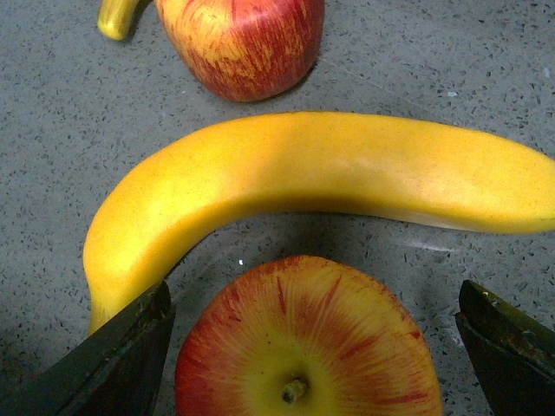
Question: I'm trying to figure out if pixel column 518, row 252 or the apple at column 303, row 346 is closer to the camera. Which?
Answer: apple at column 303, row 346

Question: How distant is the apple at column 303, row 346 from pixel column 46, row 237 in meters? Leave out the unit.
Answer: 0.160

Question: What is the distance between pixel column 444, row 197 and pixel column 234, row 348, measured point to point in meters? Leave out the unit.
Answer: 0.084

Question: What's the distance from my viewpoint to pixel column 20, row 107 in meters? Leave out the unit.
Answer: 0.208

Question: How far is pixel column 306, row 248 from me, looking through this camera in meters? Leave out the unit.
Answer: 0.151

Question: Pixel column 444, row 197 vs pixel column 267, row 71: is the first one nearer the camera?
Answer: Yes

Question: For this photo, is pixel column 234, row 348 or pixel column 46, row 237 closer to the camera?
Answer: pixel column 234, row 348

